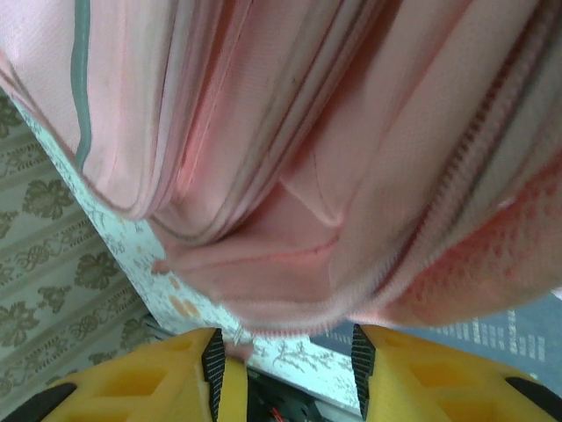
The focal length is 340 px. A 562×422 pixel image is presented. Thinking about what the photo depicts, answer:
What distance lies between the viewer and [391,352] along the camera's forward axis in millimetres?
73

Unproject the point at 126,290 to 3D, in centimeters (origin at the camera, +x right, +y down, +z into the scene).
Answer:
(-28.7, 14.5, 62.0)

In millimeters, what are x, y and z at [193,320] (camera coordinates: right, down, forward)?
(-117, 143, 446)

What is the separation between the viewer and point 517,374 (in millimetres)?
63

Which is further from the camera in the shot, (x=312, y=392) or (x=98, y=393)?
(x=312, y=392)

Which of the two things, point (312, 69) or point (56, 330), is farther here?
point (56, 330)

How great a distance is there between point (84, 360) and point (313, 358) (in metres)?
0.472

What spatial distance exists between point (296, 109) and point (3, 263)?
59.6 centimetres

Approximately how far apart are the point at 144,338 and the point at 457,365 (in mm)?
674

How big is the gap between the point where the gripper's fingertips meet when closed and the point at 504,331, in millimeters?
113

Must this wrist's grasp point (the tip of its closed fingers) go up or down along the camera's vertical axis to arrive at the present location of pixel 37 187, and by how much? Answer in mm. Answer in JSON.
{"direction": "up", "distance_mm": 72}

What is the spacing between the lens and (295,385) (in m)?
0.346

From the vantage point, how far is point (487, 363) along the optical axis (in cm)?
6.8

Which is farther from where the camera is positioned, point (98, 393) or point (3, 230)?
point (3, 230)

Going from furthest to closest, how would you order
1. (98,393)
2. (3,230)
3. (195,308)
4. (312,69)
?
(3,230), (195,308), (312,69), (98,393)

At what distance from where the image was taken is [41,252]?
53.8 cm

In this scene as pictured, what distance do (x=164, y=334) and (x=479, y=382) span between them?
58.9 centimetres

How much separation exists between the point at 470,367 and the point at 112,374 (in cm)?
7.0

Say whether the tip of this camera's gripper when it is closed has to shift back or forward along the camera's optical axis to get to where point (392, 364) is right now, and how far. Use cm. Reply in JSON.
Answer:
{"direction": "back", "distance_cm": 2.5}

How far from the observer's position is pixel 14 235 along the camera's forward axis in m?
0.516

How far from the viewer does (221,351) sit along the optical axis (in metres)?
0.092

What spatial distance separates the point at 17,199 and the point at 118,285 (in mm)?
211

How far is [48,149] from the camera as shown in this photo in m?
0.473

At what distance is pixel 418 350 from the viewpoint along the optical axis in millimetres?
73

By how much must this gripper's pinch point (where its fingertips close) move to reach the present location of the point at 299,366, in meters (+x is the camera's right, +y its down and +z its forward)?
(0.013, 0.108, 0.223)

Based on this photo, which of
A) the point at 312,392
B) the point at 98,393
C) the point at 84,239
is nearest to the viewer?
the point at 98,393

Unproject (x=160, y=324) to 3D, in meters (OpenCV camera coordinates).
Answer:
(-0.210, 0.194, 0.582)
